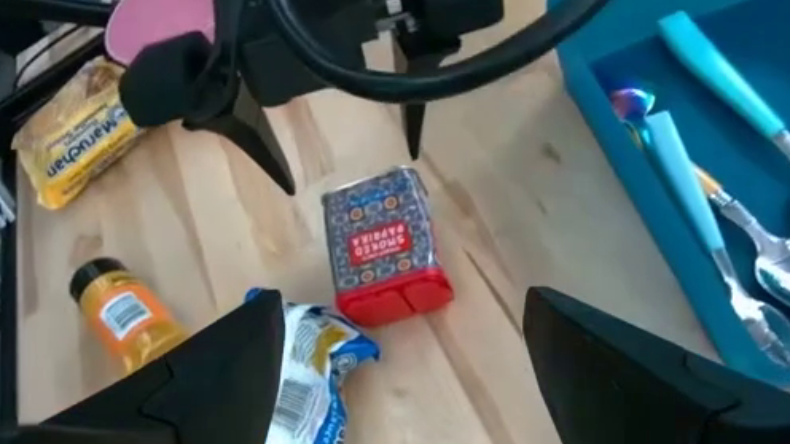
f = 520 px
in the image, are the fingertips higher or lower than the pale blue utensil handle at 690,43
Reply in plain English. In the image, the fingertips appear lower than the pale blue utensil handle at 690,43.
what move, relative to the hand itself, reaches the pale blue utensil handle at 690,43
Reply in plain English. Move 196 mm to the right, 51 mm up and 256 mm forward.
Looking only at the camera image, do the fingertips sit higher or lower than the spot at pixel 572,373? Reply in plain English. In the camera image, the fingertips appear higher than the spot at pixel 572,373.
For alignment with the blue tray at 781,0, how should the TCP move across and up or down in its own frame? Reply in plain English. To center the blue tray at 781,0 on the tool axis, the gripper moves 259 mm to the right and 77 mm up.
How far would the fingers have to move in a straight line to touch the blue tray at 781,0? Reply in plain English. 383 mm, roughly.
